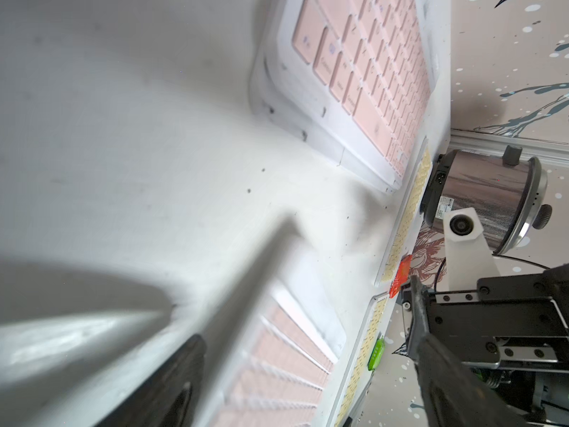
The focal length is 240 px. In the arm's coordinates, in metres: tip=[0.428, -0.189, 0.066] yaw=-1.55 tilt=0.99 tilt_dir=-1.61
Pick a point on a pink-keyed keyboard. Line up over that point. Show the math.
Pink-keyed keyboard: at (355, 39)
Where the gripper would land: (231, 291)
Offset right in the picture ~ 0.091 m
Offset up in the picture ~ 0.101 m
Picture right, in the arm's axes = (cos(yaw), sin(yaw)) = (cos(-1.55), sin(-1.55)) = (0.021, -1.000)
Picture up, in the arm's axes = (-sin(yaw), cos(yaw)) = (1.000, 0.021)
Move = offset right * picture right + offset up * picture up = 0.091 * (0.021, -1.000) + 0.101 * (1.000, 0.021) = (0.103, -0.089) m
Target = tip + move = (0.428, -0.189) + (0.103, -0.089) = (0.531, -0.278) m
Length of the move = sqrt(0.103**2 + (-0.089)**2) = 0.136 m
Already lined up (within 0.02 m)? 0.136 >= 0.02, so no
